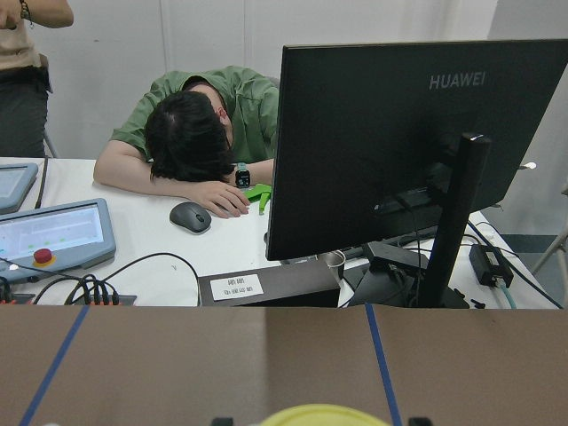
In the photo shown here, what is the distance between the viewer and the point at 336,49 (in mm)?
470

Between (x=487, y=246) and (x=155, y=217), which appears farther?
(x=155, y=217)

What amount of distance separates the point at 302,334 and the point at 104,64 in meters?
2.140

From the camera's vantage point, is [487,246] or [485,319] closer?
[485,319]

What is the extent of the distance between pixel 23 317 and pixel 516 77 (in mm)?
791

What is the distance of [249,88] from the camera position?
114.1 cm

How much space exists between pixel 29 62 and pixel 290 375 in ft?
5.004

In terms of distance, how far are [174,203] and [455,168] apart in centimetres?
66.5

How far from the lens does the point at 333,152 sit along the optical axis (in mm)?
550

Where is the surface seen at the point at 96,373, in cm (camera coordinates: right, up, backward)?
(-22.3, -19.1, -48.3)

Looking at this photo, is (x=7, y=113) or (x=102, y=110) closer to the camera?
(x=7, y=113)

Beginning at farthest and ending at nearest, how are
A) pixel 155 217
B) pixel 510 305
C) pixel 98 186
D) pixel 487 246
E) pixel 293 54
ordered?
pixel 98 186 → pixel 155 217 → pixel 487 246 → pixel 510 305 → pixel 293 54

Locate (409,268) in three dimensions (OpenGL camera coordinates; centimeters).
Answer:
(23.3, -10.6, -76.7)

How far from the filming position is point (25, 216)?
876 mm

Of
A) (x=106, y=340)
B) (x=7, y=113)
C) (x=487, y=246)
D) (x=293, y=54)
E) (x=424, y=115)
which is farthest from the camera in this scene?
(x=7, y=113)

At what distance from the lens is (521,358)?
532 millimetres

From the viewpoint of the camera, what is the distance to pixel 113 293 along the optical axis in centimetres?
66.8

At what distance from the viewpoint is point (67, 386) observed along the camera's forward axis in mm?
466

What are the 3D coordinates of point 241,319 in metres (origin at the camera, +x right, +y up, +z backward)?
(-0.059, -0.148, -0.565)

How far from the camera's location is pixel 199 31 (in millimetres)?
2140

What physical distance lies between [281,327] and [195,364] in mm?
122

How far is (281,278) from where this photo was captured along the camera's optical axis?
2.278 feet

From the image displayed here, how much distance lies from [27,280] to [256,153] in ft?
2.167
